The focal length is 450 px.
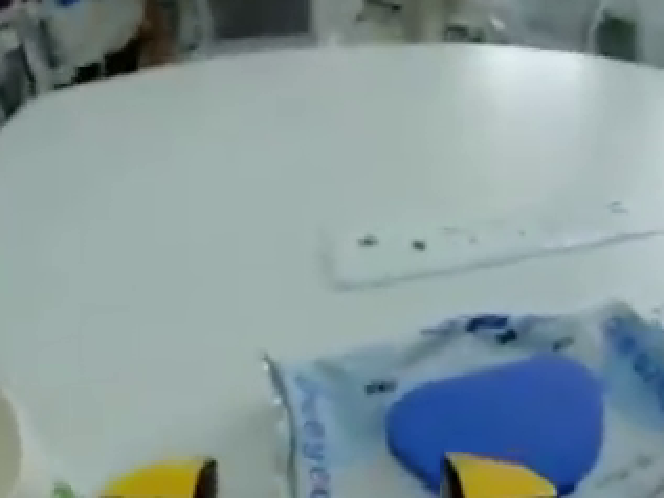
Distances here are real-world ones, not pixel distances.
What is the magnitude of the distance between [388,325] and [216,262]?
0.385 ft

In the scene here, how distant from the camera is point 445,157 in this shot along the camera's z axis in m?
0.386

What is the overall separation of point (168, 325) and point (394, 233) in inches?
6.19

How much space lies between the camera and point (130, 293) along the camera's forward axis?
0.256m

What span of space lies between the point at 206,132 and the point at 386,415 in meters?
0.362

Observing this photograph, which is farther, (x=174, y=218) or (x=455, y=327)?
(x=174, y=218)

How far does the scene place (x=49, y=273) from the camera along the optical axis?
0.895 feet

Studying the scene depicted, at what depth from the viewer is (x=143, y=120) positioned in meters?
0.492

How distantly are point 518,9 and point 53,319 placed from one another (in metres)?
2.414

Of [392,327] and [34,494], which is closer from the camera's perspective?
[34,494]

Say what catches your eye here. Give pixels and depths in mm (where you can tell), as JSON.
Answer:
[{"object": "clear plastic bag", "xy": [359, 473]}, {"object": "white power strip", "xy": [495, 239], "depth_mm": 293}]

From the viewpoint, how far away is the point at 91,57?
1.753 meters

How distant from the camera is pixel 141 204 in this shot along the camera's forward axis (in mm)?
337

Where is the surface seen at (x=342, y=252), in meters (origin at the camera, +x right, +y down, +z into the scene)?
(0.007, 0.002, 0.284)

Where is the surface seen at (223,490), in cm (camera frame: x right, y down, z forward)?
(-4.6, 10.1, 16.3)

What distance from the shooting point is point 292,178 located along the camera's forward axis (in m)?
0.359

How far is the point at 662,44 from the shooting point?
917 mm

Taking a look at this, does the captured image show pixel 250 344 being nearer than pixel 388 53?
Yes
